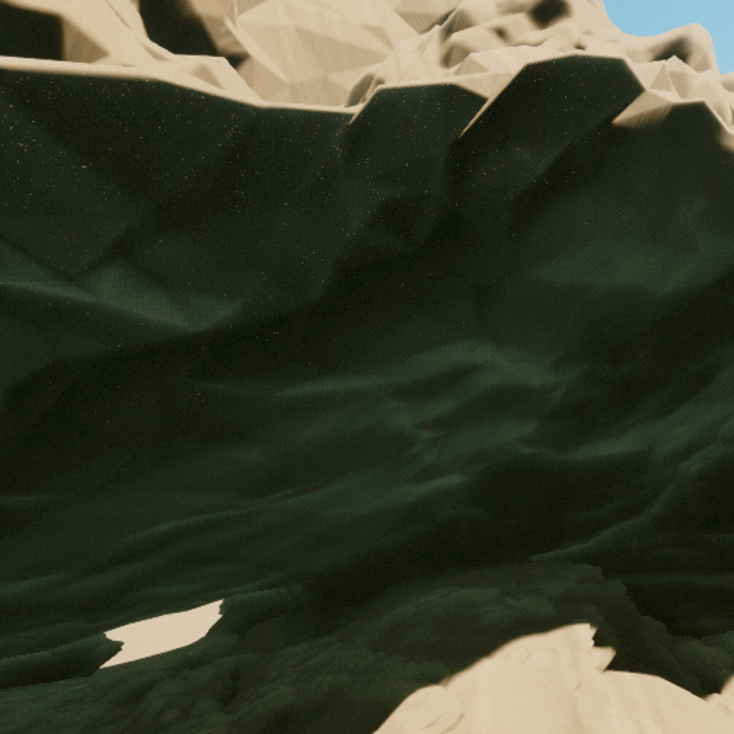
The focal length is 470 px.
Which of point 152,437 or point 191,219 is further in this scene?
point 152,437

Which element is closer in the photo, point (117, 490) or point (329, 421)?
point (117, 490)

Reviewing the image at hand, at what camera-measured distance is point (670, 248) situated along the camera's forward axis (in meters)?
6.33

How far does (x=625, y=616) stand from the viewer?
301 inches

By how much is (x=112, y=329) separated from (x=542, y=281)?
4.61m

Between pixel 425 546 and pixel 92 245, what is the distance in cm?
1047

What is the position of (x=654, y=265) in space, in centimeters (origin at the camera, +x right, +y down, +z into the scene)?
(398, -139, 657)

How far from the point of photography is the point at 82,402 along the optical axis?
420 centimetres

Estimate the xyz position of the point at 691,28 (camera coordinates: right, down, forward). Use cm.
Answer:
(508, -530, 760)

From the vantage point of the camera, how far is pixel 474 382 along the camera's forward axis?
6697 mm

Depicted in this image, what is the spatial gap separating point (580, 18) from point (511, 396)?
7260mm

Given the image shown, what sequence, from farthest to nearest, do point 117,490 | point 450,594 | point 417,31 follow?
point 417,31
point 450,594
point 117,490

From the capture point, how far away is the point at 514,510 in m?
10.6

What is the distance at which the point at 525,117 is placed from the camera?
13.2 ft

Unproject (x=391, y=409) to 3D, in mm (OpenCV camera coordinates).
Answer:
(329, 609, 6490)

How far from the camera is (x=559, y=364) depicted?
23.5ft

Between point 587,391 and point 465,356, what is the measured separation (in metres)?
3.11

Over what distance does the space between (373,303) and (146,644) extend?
294 ft

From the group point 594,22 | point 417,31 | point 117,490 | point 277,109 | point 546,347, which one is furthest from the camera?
point 417,31

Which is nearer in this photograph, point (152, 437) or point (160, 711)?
point (152, 437)

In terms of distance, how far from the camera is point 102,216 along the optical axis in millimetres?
3184

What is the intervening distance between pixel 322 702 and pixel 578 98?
24.3 ft

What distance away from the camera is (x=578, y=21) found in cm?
855
